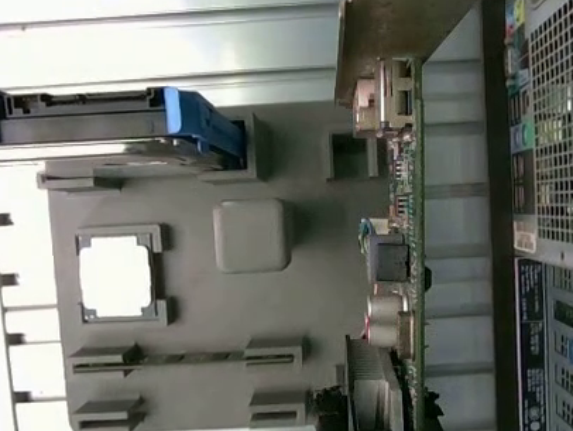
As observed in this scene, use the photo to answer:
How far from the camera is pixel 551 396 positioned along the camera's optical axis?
33.1 cm

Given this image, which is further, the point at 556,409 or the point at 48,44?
the point at 48,44

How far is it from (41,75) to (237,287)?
7.33 inches

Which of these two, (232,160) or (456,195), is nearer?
(232,160)

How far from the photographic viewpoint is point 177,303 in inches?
14.41

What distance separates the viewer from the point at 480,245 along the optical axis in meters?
0.351

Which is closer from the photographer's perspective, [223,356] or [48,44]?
[223,356]

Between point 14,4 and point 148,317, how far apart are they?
21.8 centimetres

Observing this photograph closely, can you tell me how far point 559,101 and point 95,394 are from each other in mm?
330

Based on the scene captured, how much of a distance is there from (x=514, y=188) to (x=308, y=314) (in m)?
0.152

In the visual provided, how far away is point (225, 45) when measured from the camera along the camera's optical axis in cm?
36.7

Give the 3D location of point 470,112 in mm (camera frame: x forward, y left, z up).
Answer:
(350, -118, 66)

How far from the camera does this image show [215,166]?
11.99 inches

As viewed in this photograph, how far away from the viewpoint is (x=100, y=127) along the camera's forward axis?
0.216 m

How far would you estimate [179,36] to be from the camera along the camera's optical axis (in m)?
0.370

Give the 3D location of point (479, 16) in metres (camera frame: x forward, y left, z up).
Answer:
(0.342, -0.120, 0.124)

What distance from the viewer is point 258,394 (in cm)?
35.8

